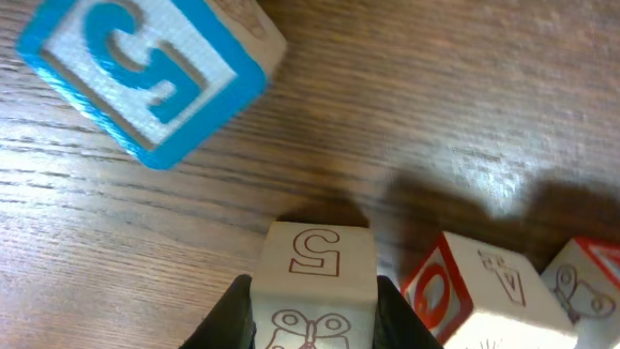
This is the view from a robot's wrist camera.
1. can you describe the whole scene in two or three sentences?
several pale toy blocks sit on a brown wood-grain surface that reflects some light. one with a blue-bordered face is at the top left, and two with red on their sides are at the lower right. at the bottom centre, a block is between the dark fingers of a gripper.
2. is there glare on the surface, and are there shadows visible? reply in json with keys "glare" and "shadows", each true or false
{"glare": true, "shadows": true}
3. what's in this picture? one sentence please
a close-up of a few toy blocks with letters and drawings on them on a shiny wooden surface, with one block between dark gripper fingers at the bottom.
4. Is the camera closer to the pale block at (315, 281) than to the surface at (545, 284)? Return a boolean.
true
